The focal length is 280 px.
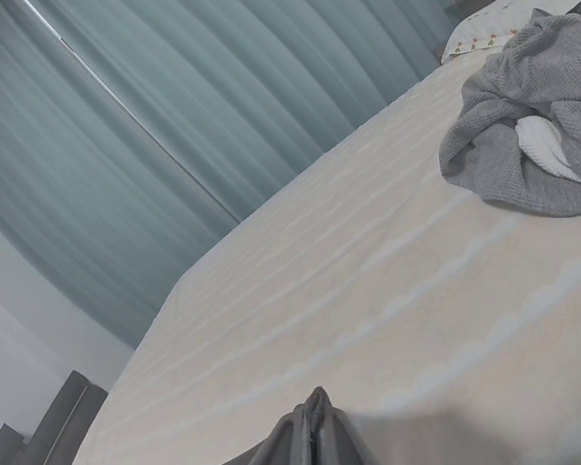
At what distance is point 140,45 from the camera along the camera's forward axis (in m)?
1.238

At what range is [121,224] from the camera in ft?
5.449

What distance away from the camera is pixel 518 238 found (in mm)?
172

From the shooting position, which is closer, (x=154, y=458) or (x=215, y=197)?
(x=154, y=458)

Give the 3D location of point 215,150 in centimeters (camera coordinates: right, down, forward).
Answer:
(-39.4, -43.4, 143.2)

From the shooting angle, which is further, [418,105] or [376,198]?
[418,105]

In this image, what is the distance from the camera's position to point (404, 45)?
1179 mm

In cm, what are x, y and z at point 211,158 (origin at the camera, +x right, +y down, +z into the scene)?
(-42.1, -40.0, 145.1)

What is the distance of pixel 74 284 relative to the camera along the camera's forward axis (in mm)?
1872

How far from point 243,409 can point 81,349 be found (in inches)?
93.43

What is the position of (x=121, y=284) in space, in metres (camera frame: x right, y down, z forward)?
(-1.266, 0.357, 1.866)

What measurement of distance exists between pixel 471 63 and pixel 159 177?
5.056ft

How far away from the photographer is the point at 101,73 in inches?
51.09

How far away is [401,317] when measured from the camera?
20.3 cm

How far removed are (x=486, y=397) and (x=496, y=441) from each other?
0.085 ft

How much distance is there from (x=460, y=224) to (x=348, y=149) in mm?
656

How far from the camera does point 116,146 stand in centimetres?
146.3

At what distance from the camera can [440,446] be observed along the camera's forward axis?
0.110m

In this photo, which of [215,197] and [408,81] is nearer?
[408,81]

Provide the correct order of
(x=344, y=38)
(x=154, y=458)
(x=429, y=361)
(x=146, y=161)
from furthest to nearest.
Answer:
1. (x=146, y=161)
2. (x=344, y=38)
3. (x=154, y=458)
4. (x=429, y=361)

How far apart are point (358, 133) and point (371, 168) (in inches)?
18.23

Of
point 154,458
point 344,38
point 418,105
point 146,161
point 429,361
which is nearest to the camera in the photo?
point 429,361

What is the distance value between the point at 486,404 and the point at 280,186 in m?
1.407
